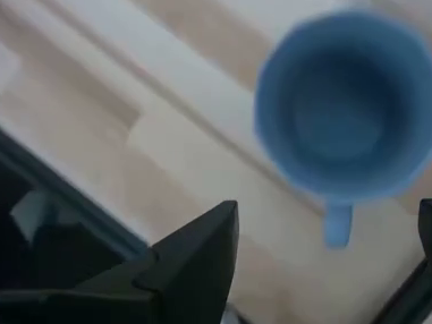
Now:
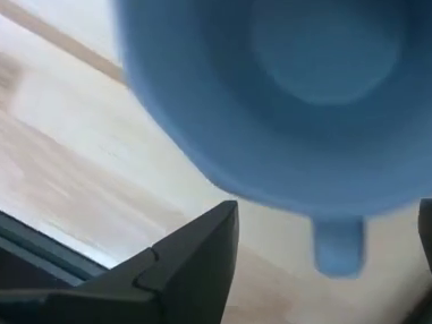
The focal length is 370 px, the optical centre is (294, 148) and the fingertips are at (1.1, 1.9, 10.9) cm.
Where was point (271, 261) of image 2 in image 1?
[279, 258]
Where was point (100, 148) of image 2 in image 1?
[182, 171]
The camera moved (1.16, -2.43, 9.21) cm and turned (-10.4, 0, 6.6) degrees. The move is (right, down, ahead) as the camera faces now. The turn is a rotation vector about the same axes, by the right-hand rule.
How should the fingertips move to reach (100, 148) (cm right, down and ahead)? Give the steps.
Match in image 1: (182, 171)
Lens distortion: small
Without the rotation = (182, 171) rotated by (10.4, 0, -6.6) degrees = (181, 117)
Disparity in x = 181 - 100 = 81 px
Pixels from centre = 181 - 294 = -113 px
Depth = (focal length * move right - pixels from centre * move ahead) / disparity = (370 * 1.16 - (-113) * 9.21) / 81 = (429.2 - (-1040.73)) / 81 = 1469.93 / 81 = 18.1 cm
Right of the camera = (x - centre x) * depth / focal length = (100 - 294) * 18.1 / 370 = -9.5 cm
Down from the camera = (y - centre y) * depth / focal length = (148 - 148) * 18.1 / 370 = 0.0 cm
From the fingertips = (right, down, depth) - fingertips = (-9.5, 0.0, 18.1) - (1.1, 1.9, 10.9) = (-10.6, -1.9, 7.2) cm
Between the fingers? no
